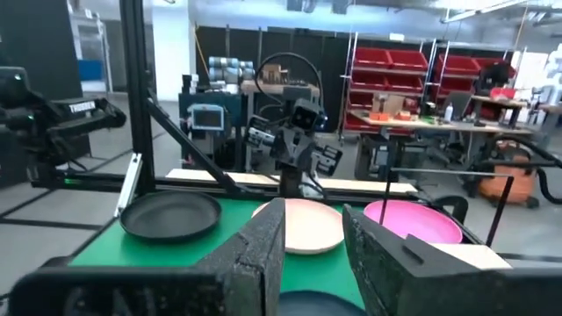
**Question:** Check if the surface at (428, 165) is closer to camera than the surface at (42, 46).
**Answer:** No.

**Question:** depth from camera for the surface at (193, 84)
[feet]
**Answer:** About 8.2 feet.

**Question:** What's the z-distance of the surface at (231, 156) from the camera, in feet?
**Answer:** About 9.4 feet.

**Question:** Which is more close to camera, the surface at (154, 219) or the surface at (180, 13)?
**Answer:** The surface at (154, 219).

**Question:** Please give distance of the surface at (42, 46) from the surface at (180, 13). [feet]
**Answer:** About 5.9 feet.

